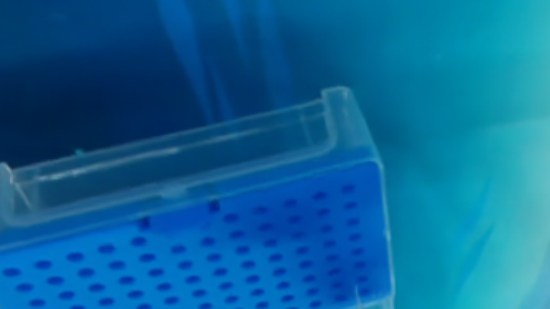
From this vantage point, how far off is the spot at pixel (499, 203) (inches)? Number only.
12.2
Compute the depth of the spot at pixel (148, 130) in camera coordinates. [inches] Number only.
9.7
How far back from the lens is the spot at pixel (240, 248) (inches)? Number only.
9.5
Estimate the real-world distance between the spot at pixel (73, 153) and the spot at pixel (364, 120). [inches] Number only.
3.8
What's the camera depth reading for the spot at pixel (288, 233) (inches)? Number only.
9.4
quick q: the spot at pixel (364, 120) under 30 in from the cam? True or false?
true
